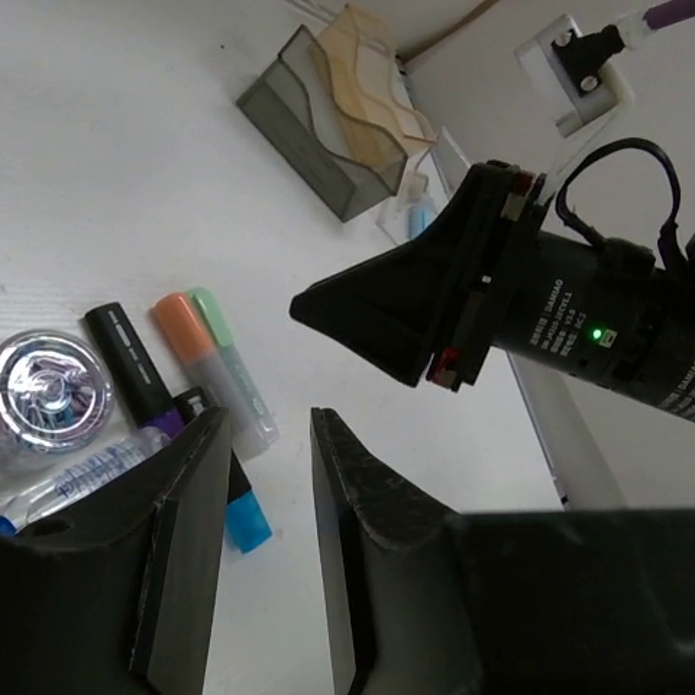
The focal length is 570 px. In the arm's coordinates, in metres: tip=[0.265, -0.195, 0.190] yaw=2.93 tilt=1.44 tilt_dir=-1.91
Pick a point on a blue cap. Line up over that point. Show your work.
Blue cap: at (246, 521)
Where the gripper would land: (21, 528)
Gap right in the picture ~ 0.127 m
Gap up in the picture ~ 0.019 m
Picture right, in the arm's axes = (cos(yaw), sin(yaw)) = (cos(2.93), sin(2.93)) = (-0.978, 0.210)
Picture up, in the arm's axes = (-sin(yaw), cos(yaw)) = (-0.210, -0.978)
Move = gap right * picture right + gap up * picture up = 0.127 * (-0.978, 0.210) + 0.019 * (-0.210, -0.978) = (-0.128, 0.008) m
Target = tip + move = (0.265, -0.195) + (-0.128, 0.008) = (0.137, -0.187) m
Length of the move = sqrt((-0.128)**2 + 0.008**2) = 0.128 m
Lined up already (within 0.02 m)? 0.128 >= 0.02, so no
